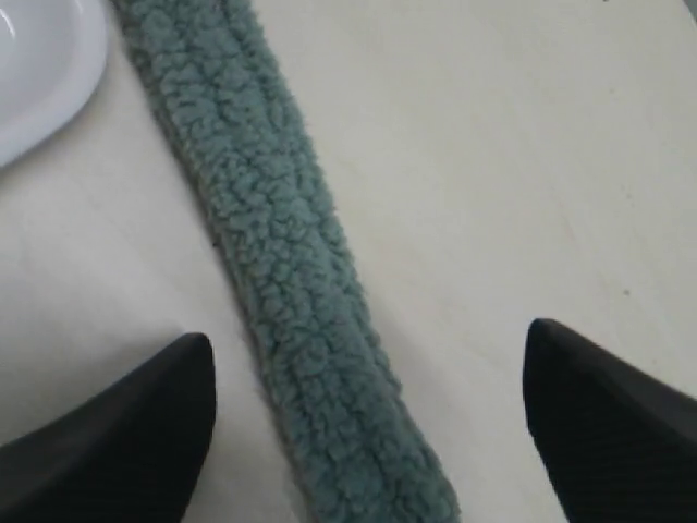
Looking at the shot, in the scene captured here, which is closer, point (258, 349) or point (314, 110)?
point (258, 349)

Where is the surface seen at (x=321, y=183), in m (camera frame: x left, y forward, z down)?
(0.007, 0.149, -0.016)

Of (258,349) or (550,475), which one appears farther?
(258,349)

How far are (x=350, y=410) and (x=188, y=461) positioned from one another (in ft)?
0.138

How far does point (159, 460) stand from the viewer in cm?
9.0

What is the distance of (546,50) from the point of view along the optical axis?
0.224 meters

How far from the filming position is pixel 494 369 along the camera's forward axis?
0.599 ft

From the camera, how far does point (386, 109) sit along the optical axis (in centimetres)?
17.8

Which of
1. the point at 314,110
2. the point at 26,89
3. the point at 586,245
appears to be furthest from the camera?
the point at 586,245

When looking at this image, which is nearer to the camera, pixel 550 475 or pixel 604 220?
pixel 550 475

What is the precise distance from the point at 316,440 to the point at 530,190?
0.128m

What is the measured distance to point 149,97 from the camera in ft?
0.458

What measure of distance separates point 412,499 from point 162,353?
71 mm

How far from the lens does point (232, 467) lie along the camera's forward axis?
0.442 ft

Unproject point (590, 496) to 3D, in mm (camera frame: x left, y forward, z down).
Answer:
(-41, 91, 43)

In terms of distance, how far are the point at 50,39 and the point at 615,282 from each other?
21.3 cm

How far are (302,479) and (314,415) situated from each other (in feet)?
0.083

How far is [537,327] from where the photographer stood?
0.114 m

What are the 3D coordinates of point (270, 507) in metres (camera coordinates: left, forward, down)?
(0.020, 0.138, 0.068)

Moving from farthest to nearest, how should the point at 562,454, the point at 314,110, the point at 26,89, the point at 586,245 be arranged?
the point at 586,245 → the point at 314,110 → the point at 26,89 → the point at 562,454

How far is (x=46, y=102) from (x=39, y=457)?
0.287ft

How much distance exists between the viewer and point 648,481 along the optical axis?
0.073 metres

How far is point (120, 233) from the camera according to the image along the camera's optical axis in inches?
5.14
